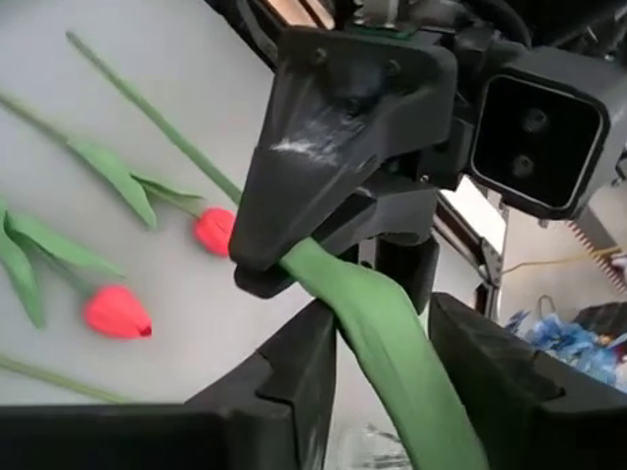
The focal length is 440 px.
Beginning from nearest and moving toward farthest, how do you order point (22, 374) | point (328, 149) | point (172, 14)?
1. point (328, 149)
2. point (22, 374)
3. point (172, 14)

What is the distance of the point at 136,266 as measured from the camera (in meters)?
0.360

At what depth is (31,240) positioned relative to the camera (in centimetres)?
31.1

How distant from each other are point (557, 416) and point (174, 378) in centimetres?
34.0

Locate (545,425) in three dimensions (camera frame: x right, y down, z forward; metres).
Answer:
(0.033, 0.028, 0.061)

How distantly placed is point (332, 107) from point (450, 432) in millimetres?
99

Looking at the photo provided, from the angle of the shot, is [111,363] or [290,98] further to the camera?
[111,363]

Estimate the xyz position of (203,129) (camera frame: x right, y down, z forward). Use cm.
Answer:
(-10.5, -10.2, 43.7)

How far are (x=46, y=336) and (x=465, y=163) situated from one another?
293 mm

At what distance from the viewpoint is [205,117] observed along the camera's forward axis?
1.450ft

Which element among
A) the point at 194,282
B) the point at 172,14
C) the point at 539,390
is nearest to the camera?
the point at 539,390

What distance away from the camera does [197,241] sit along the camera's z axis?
399 mm

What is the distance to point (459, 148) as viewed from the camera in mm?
162

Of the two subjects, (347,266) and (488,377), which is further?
(347,266)

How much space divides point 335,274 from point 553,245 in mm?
3751

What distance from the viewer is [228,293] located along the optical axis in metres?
0.405

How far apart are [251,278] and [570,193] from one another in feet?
0.380

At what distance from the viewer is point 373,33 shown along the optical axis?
5.64 inches

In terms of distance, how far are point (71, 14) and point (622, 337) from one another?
3.389 meters

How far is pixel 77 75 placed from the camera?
1.223ft

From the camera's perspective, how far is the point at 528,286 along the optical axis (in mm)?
2900

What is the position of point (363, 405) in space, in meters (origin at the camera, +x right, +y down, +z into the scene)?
(0.054, 0.183, 0.469)
